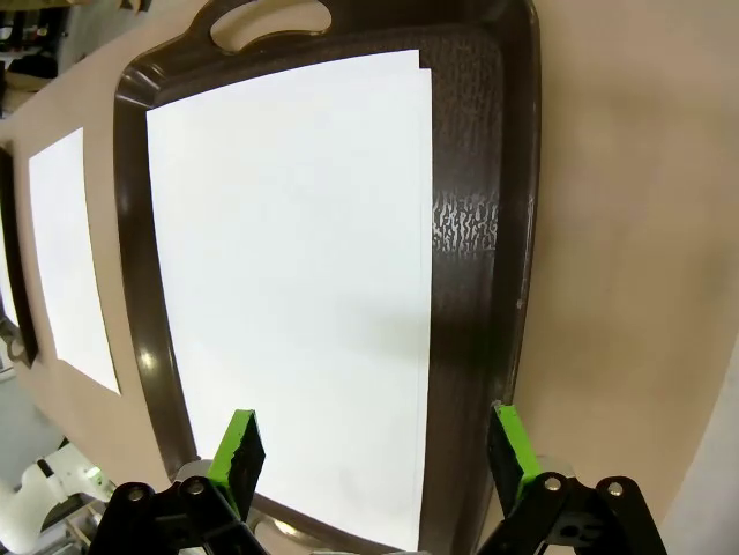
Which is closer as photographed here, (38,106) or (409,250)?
(409,250)

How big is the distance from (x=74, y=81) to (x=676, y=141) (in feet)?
1.676

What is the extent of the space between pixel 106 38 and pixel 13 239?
1.862 metres

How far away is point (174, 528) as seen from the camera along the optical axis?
84mm

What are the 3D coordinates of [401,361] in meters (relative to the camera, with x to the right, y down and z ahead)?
(0.015, 0.036, 0.214)

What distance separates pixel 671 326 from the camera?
5.89 inches

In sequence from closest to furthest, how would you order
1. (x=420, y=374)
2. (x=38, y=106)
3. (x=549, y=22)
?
(x=549, y=22), (x=420, y=374), (x=38, y=106)

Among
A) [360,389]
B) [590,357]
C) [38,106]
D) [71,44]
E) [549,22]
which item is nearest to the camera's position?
[549,22]

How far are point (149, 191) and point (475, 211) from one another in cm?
24.0

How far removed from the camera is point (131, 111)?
0.252m

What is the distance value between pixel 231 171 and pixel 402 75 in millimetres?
120

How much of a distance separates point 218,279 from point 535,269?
19.6 cm

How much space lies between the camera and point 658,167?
14.0cm

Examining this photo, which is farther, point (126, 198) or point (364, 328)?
point (126, 198)

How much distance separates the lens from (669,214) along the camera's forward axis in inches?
5.62

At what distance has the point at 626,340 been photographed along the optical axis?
163mm

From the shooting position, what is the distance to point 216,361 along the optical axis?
0.288 meters

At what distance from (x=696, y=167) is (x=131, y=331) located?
38.0cm

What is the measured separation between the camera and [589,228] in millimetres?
161

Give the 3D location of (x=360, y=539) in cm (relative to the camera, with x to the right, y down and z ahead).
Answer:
(-0.8, 18.2, 26.8)

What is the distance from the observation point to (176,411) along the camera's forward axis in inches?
13.02

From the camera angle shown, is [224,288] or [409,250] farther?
[224,288]

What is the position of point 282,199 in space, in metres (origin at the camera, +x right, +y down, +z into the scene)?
(-0.050, -0.051, 0.224)
